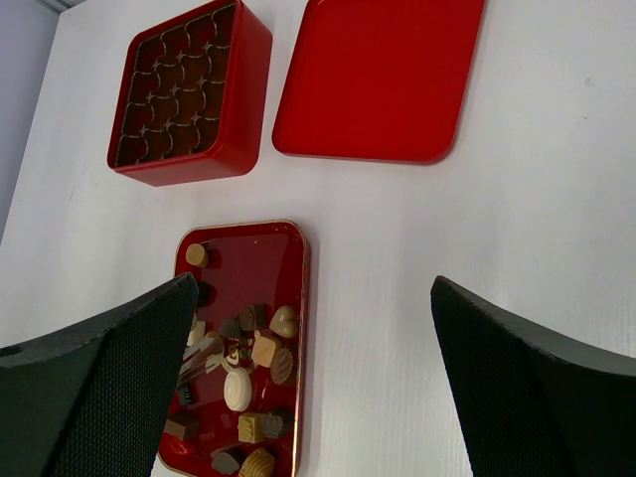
1. distance pixel (105,130) and pixel (338,440)
(Unit: centimeters) Return JSON.
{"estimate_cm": 54.4}
2. distance from camera to pixel (338,440) in centimeters? Return JSON.
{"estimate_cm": 31.5}
3. How distant is pixel (171,209) from pixel (320,294) in centimeters? Return JSON.
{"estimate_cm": 23.5}
4. How do pixel (171,209) and pixel (320,294) compare, which is closer to the camera? Return JSON.
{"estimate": "pixel (320,294)"}
5. For this image, determine the depth of pixel (105,130). (Unit: centimeters) Return JSON.
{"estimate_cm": 58.5}
6. Let me know the depth of pixel (114,189). (Unit: centimeters) Return JSON.
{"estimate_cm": 54.1}
7. So how far away from us is pixel (434,262) in this picture in centimeters? Return JSON.
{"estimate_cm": 30.6}
8. Using depth, how far is pixel (88,311) from pixel (114,189) in centimeters? Return JSON.
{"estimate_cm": 16.9}
